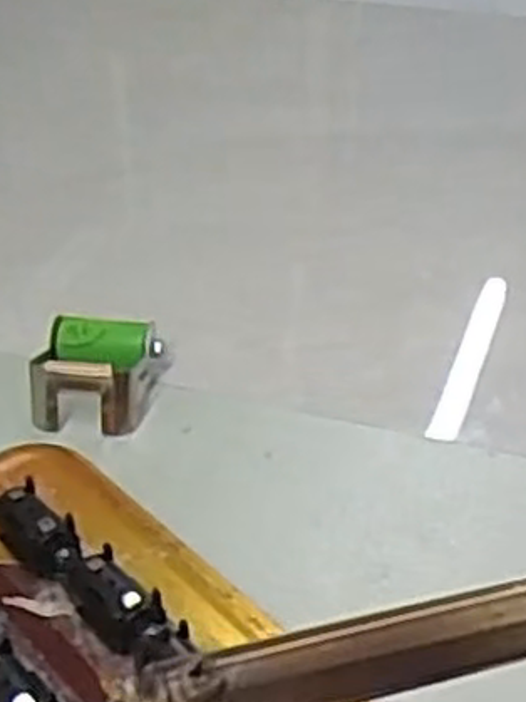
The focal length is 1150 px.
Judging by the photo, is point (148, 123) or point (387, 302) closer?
point (387, 302)

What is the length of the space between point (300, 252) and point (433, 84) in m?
0.186

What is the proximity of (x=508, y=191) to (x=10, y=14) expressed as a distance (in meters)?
0.373

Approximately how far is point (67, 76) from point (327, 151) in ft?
0.621

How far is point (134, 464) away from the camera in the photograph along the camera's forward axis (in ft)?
1.244

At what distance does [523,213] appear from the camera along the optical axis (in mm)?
515

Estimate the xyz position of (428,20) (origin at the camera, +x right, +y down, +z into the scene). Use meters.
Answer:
(0.100, -0.199, 0.705)

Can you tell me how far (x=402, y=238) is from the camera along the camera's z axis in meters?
0.500

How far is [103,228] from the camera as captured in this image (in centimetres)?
52.1

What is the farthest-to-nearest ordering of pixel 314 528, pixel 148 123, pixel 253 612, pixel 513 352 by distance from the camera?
pixel 148 123 > pixel 513 352 > pixel 314 528 > pixel 253 612

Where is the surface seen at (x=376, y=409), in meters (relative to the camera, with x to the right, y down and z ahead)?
(0.040, 0.021, 0.402)

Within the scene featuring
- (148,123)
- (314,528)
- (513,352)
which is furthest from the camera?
(148,123)

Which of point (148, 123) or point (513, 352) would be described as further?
point (148, 123)

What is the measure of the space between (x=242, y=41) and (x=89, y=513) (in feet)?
1.388

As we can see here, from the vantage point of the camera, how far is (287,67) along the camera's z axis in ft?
2.148

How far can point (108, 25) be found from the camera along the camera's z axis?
2.389ft

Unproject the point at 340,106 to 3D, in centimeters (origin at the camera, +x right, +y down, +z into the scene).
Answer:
(4.1, -12.8, 60.9)

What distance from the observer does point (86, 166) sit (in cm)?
57.0

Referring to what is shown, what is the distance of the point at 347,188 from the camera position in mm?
540

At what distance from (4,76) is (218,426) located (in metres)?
0.364

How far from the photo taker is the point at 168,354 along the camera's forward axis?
1.401 ft

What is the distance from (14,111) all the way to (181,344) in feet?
0.848
